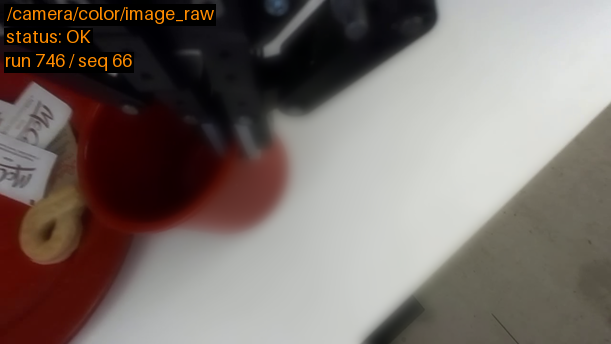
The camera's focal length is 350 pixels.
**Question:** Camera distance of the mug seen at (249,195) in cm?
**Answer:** 19.0

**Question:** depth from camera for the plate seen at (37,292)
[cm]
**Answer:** 23.1

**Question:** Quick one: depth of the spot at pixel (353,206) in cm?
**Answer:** 25.7

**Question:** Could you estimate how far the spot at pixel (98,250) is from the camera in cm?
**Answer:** 23.4

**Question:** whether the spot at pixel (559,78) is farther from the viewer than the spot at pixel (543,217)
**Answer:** nope

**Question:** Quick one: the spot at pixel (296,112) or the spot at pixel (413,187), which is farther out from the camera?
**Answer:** spot at pixel (413,187)

